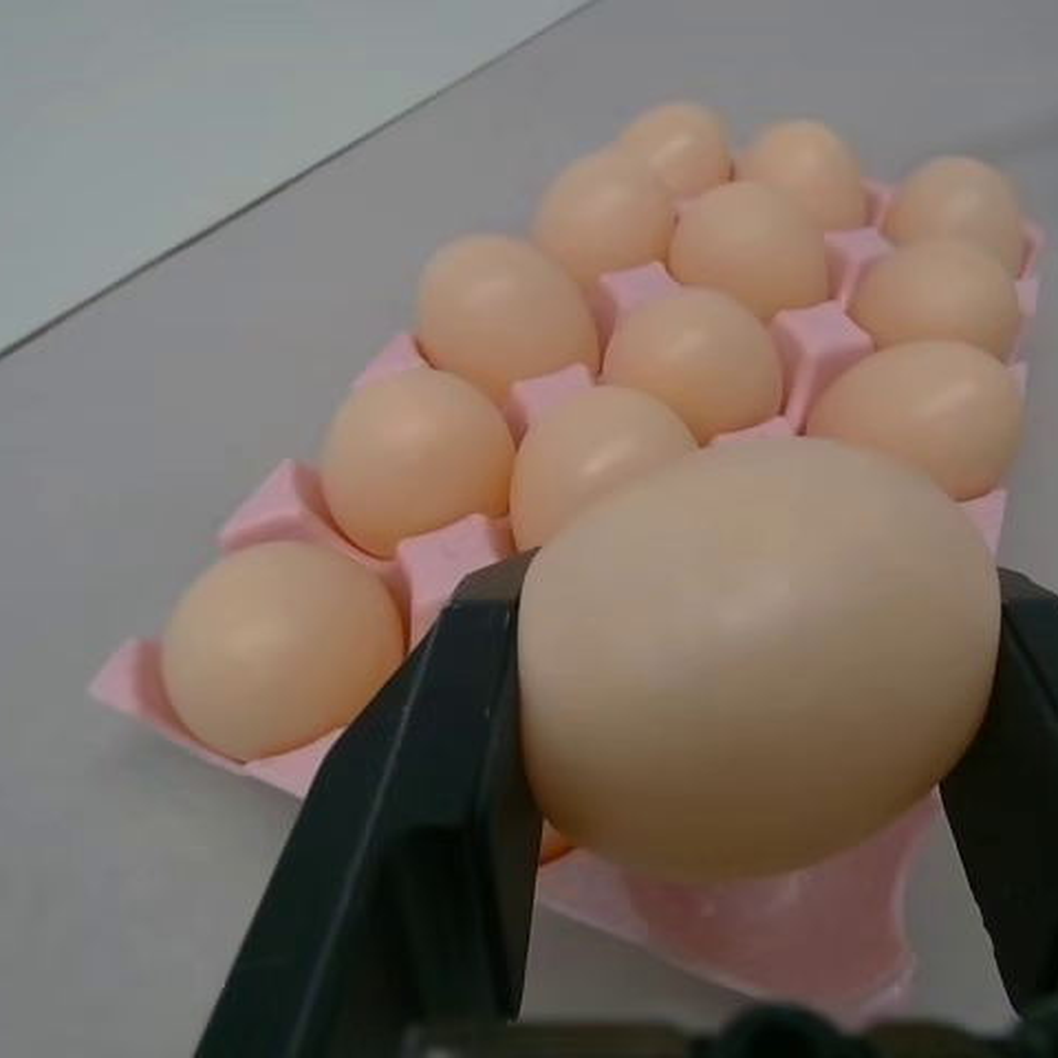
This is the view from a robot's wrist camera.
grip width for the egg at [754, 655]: 4.0 cm.
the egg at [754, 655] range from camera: 6.8 cm.
